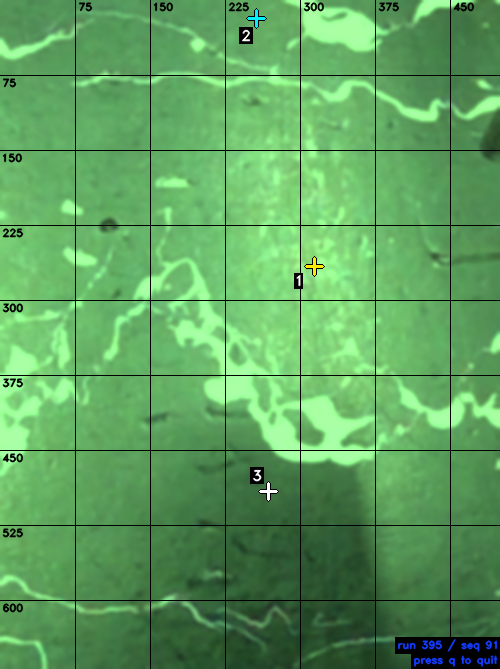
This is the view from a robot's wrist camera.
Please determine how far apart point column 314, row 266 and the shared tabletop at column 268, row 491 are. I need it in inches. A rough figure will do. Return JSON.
{"value_in": 2}
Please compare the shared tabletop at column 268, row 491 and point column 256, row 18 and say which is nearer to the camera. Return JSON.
{"value": "shared tabletop at column 268, row 491"}
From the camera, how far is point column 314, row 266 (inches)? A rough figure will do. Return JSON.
{"value_in": 10}
